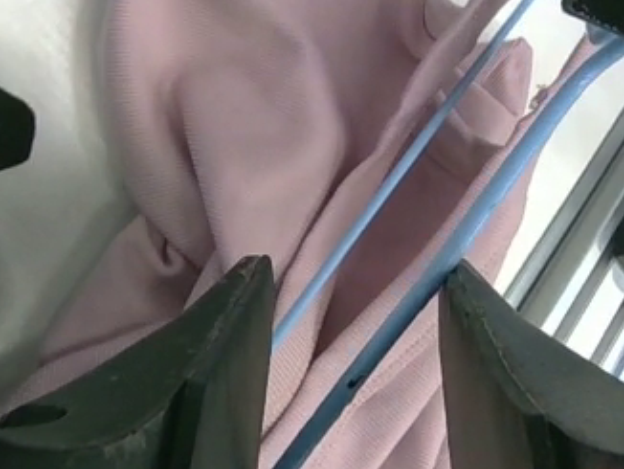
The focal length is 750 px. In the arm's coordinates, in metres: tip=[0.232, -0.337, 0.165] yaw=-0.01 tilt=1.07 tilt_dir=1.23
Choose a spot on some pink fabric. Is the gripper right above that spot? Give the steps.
Pink fabric: pixel (288, 41)
Spot straight below the gripper: (170, 267)
Error right in the picture ≈ 0.033 m
Error up in the picture ≈ 0.079 m
Picture right, in the arm's axes = (cos(yaw), sin(yaw)) = (cos(-0.01), sin(-0.01)) = (1.000, -0.010)
Picture up, in the arm's axes = (-sin(yaw), cos(yaw)) = (0.010, 1.000)
Move = error right × picture right + error up × picture up = 0.033 × (1.000, -0.010) + 0.079 × (0.010, 1.000) = (0.034, 0.079) m
Target = tip + move = (0.232, -0.337) + (0.034, 0.079) = (0.266, -0.258) m
Length of the move = √(0.034² + 0.079²) = 0.086 m
Lined up (within 0.02 m)? 0.086 ≥ 0.02, so no
